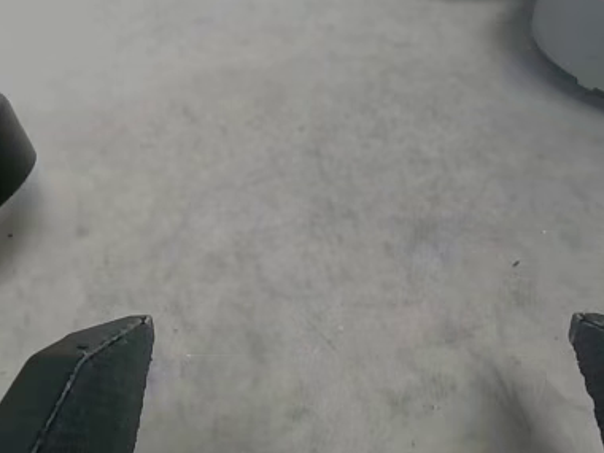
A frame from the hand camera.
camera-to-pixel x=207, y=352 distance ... 128 millimetres
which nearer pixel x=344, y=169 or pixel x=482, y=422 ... pixel x=482, y=422
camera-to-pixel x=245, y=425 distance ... 115 millimetres
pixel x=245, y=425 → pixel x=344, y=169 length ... 81 millimetres
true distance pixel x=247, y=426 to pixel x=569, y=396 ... 61 millimetres
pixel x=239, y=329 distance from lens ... 132 millimetres
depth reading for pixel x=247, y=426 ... 115 millimetres
